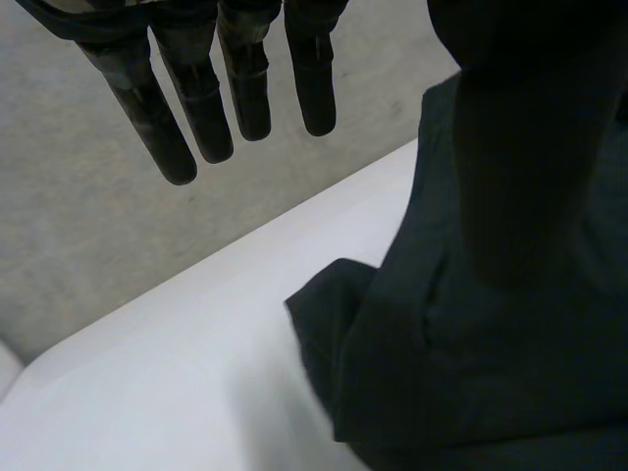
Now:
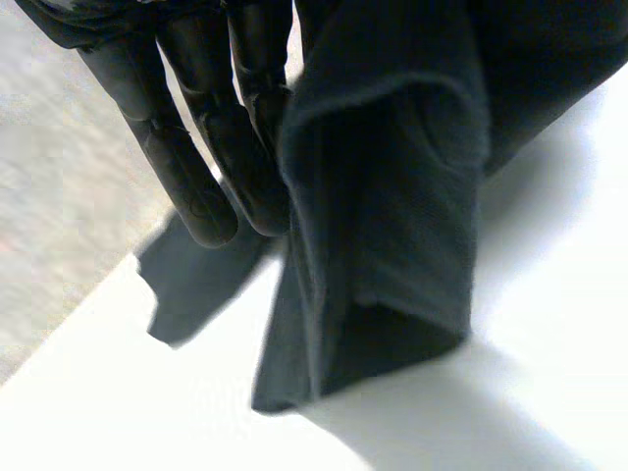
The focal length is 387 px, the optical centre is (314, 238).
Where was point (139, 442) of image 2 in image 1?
[186, 448]
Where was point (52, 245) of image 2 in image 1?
[158, 218]
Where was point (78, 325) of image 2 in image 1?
[154, 300]
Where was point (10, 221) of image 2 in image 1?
[132, 184]
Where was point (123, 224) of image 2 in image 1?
[225, 217]
